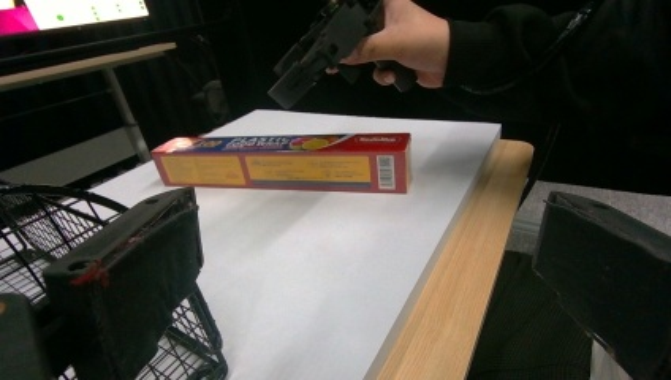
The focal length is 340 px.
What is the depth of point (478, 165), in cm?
42.3
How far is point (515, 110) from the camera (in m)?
0.350
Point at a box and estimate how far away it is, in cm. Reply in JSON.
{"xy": [355, 162], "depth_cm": 38.4}
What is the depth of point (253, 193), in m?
0.436
